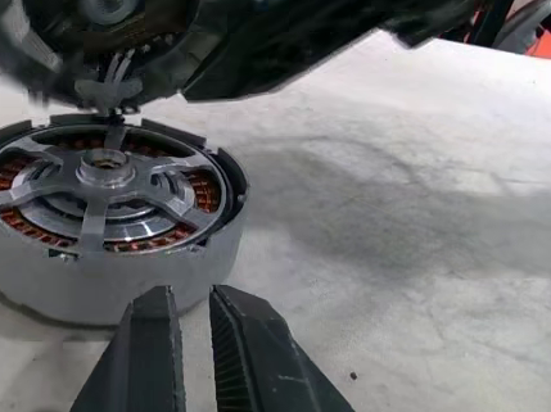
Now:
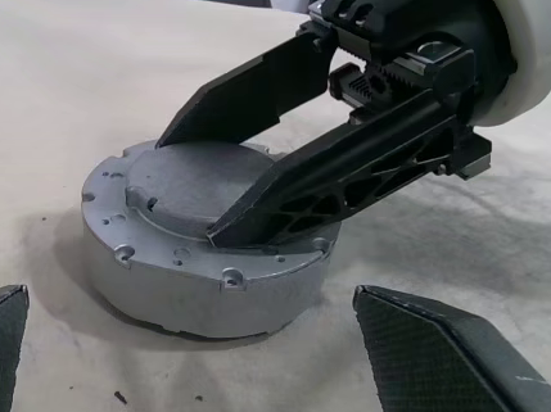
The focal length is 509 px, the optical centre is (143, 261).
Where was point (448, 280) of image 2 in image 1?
[369, 278]
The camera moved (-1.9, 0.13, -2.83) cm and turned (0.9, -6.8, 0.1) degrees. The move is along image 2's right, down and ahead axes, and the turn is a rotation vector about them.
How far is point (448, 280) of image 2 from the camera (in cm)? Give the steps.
Match in image 1: (369, 278)
Lens distortion: small
With the camera's turn undone = (369, 278) rotated by (-0.9, 6.8, -0.1) degrees = (446, 287)
Shift in y = 287 - 280 = 7 px, too small to triangulate
Estimated depth: about 20.1 cm
